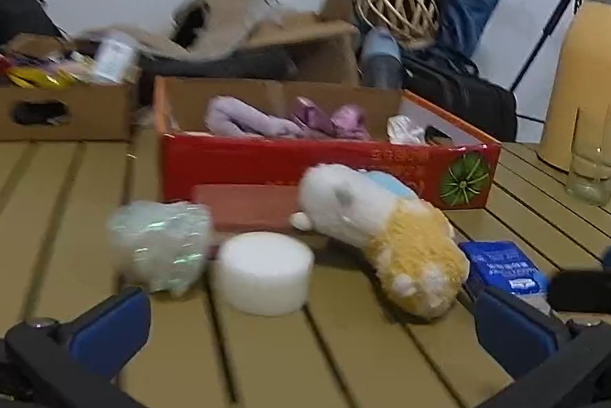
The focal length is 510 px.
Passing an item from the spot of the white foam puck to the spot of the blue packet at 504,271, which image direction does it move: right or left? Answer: right
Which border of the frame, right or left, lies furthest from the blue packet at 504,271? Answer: left
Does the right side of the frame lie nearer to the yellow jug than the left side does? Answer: yes
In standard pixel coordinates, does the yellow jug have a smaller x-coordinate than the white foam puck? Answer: no
